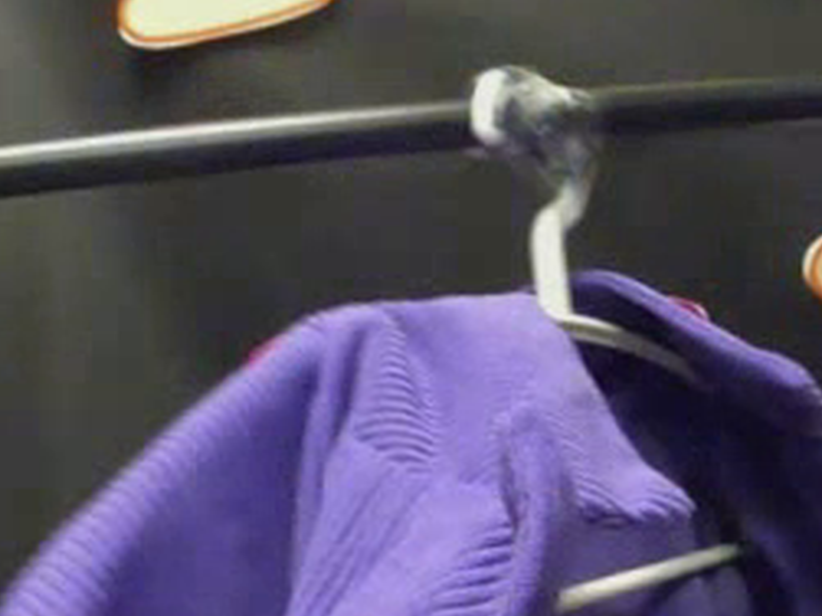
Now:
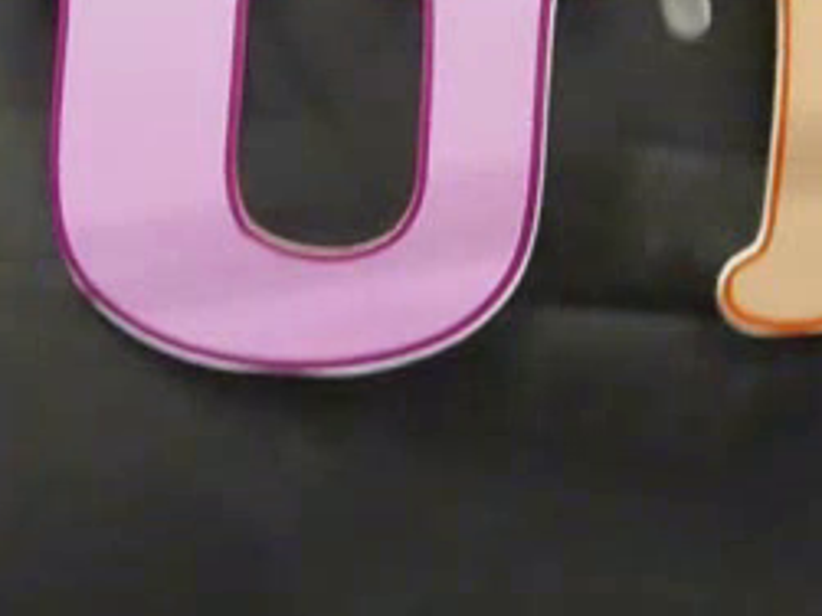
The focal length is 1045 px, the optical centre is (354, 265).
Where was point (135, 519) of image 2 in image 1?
out of view
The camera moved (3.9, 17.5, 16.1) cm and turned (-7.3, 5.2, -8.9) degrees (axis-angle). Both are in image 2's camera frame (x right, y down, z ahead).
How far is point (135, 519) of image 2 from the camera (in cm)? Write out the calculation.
Same point in image 1: out of view, so can't triangulate
Depth ≈ 49.5 cm
